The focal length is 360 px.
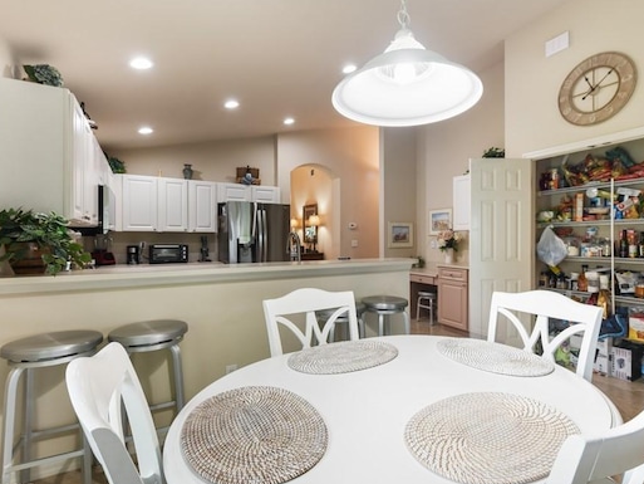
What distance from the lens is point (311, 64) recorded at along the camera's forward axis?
3.66m

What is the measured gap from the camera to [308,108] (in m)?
4.96

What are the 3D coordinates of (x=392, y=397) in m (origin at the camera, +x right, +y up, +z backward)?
(0.22, -0.48, -1.09)

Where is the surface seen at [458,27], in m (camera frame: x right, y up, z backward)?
(1.31, 2.04, -3.25)

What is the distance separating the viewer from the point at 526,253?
3567 millimetres

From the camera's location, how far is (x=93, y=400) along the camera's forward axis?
0.80m

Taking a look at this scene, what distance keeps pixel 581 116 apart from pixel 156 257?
5461mm

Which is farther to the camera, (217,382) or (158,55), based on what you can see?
(158,55)

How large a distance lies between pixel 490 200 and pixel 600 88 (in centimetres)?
130

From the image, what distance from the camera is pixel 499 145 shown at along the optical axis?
4.49 metres

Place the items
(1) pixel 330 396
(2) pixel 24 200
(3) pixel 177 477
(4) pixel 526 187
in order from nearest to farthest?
(3) pixel 177 477, (1) pixel 330 396, (2) pixel 24 200, (4) pixel 526 187

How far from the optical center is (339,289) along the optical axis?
282 centimetres

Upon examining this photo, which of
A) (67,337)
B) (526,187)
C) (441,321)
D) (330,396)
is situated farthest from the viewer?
(441,321)

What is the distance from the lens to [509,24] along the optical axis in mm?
3354

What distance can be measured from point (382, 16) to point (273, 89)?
170 cm

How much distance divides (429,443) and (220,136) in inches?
233

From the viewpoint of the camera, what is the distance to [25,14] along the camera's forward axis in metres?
2.37

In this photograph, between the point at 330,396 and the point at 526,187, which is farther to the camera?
the point at 526,187

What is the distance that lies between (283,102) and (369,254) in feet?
10.8

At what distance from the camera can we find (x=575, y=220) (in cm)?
332

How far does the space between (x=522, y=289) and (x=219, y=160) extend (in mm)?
5002

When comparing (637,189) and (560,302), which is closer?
(560,302)

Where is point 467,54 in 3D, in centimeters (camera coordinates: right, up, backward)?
(168, 214, -392)
